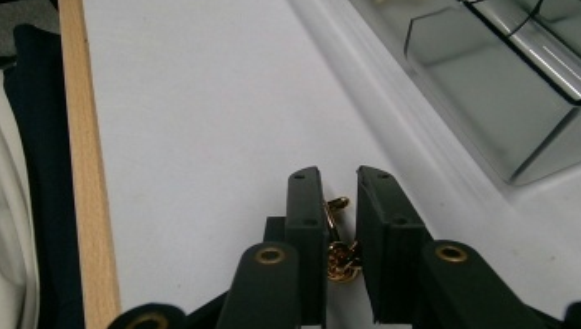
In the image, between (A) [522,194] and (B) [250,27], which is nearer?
(A) [522,194]

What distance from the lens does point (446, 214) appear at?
0.110 meters

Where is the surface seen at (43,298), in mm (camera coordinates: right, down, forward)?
(-128, 70, 189)

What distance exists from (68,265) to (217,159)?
0.127 m

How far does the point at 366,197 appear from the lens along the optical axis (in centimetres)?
8.4

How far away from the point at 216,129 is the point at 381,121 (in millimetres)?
61

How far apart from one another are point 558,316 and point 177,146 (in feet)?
0.419

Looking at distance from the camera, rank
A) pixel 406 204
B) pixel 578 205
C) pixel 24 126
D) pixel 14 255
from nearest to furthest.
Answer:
pixel 406 204, pixel 578 205, pixel 14 255, pixel 24 126

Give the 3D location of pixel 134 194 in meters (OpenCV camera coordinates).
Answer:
(-0.051, 0.010, 0.121)

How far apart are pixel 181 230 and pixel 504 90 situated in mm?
101

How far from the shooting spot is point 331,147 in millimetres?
126

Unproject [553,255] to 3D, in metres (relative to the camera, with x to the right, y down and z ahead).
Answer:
(0.077, 0.027, 0.101)

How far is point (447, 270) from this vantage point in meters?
0.061

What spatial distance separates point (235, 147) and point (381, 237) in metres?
0.071

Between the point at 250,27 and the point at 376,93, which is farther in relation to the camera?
the point at 250,27

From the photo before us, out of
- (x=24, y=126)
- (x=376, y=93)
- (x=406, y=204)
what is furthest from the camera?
(x=24, y=126)

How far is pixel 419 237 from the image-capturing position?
69mm

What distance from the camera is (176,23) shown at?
6.66 inches

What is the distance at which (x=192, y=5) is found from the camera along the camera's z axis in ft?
0.579

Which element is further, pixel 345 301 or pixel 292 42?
pixel 292 42

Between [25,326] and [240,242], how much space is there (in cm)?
13.9

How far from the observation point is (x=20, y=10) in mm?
1106

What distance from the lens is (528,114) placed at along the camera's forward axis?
3.39 inches
